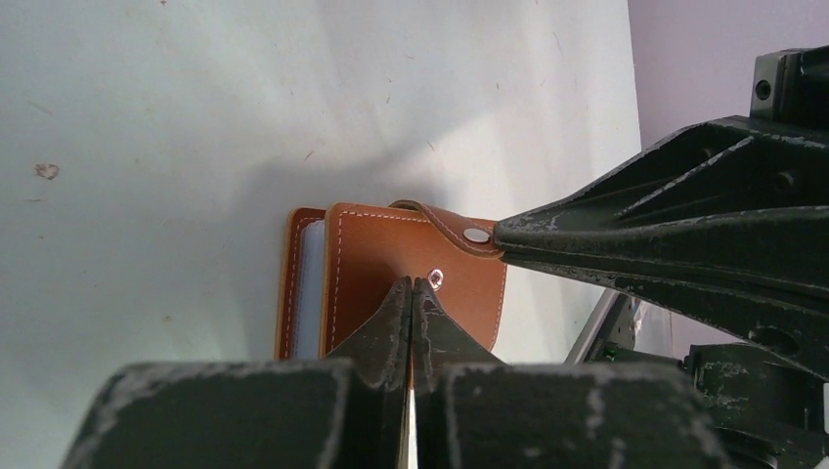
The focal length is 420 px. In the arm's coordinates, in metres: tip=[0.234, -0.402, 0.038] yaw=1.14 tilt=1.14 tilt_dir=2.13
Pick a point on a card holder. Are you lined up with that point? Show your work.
Card holder: at (401, 239)
Where the gripper would land, going straight down: (354, 279)
Gap right in the image ~ -0.008 m, after correcting for the viewing angle (in raw pixels, the point is right of the landing spot)
Gap up in the image ~ 0.016 m
Image right, in the arm's axes = (cos(yaw), sin(yaw)) = (cos(1.14), sin(1.14)) = (0.418, 0.909)
Image up, in the arm's axes = (-sin(yaw), cos(yaw)) = (-0.909, 0.418)
Move = gap right * image right + gap up * image up = -0.008 * (0.418, 0.909) + 0.016 * (-0.909, 0.418) = (-0.018, -0.001) m
New position = tip + move = (0.234, -0.402) + (-0.018, -0.001) = (0.216, -0.403) m
Distance to move = sqrt((-0.018)**2 + (-0.001)**2) = 0.018 m
Lined up (within 0.02 m)? 0.018 < 0.02, so yes
